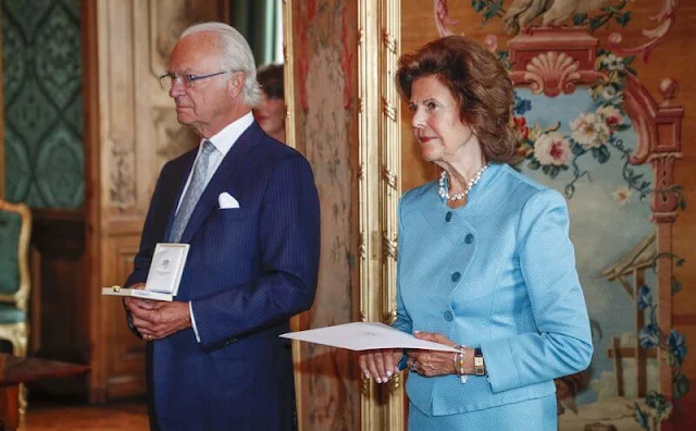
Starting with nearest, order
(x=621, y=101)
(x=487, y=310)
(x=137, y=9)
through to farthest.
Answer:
1. (x=487, y=310)
2. (x=621, y=101)
3. (x=137, y=9)

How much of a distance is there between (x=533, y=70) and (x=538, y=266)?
143cm

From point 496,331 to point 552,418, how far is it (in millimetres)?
221

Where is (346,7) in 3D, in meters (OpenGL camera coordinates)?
(-0.01, 0.72, -3.77)

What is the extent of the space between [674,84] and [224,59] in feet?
4.76

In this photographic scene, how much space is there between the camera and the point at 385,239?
12.0 ft

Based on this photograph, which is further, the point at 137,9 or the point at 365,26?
the point at 137,9

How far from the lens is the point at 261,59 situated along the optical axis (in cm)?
677

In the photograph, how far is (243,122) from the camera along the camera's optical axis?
2.95m

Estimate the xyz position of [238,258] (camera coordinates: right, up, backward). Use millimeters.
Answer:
(-276, -109, -2760)

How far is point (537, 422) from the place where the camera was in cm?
223

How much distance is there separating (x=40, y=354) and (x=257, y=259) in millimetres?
4862

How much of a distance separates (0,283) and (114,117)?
1.19 meters

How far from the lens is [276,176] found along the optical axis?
2.79 metres

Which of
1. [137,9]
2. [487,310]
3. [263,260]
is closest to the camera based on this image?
[487,310]

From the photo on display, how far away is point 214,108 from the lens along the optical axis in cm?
289

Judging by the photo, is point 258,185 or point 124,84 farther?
point 124,84

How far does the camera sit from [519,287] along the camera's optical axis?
2234 mm

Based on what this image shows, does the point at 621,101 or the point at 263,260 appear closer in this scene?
the point at 263,260

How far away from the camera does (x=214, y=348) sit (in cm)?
273

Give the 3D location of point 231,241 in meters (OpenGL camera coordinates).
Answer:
(-0.30, -0.06, -2.76)

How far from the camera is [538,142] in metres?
3.48

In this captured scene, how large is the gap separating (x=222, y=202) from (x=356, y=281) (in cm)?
108
